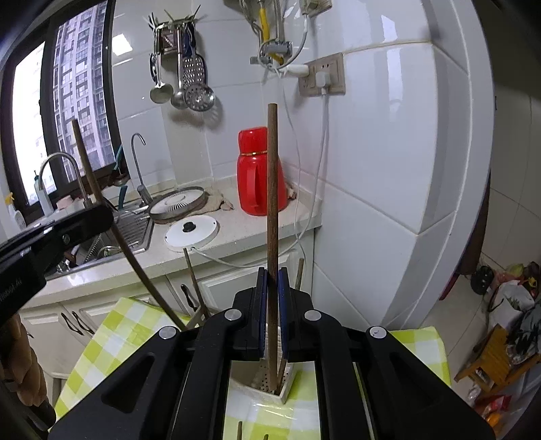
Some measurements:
The scene depth at the point at 428,288 is 45 cm.
The scene depth at the point at 246,270 is 60 cm.
The scene depth at the point at 308,235 is 62 cm.
The scene depth at the point at 235,110 is 69 cm.
The scene depth at the point at 137,96 is 65 cm.
